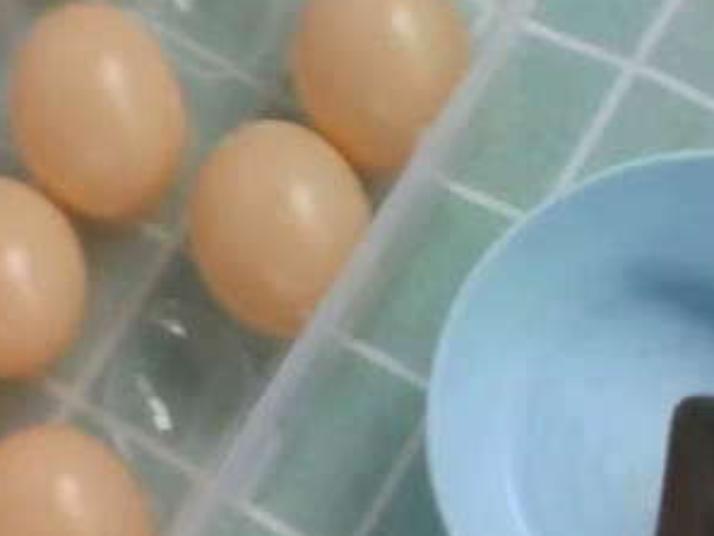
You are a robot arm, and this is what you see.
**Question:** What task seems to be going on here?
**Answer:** It looks like eggs are being moved between a clear tray and a bowl.

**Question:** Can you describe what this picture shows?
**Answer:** Several brown eggs sit in a clear plastic tray beside a light blue bowl on a green tiled surface, with a dark object at the lower right edge.

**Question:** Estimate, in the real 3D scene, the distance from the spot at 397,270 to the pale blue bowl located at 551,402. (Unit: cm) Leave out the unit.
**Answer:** 4.7

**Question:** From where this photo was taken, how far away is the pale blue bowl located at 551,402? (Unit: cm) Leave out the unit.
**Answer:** 34.4

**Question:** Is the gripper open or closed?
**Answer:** It can't be told from this view, since only a dark piece that may be part of the gripper shows at the edge.

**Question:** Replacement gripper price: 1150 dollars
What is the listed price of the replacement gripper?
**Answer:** 1150 dollars

